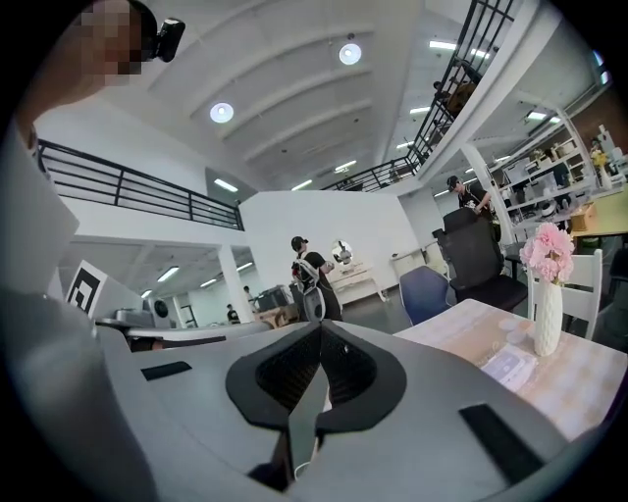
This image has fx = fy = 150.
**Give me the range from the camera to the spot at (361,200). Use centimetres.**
311.7

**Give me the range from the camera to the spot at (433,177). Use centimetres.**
353.0

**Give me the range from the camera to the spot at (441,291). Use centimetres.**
94.9

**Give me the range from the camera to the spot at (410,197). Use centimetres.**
484.0

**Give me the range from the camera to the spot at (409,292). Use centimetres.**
102.9

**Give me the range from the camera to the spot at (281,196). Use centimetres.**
341.4

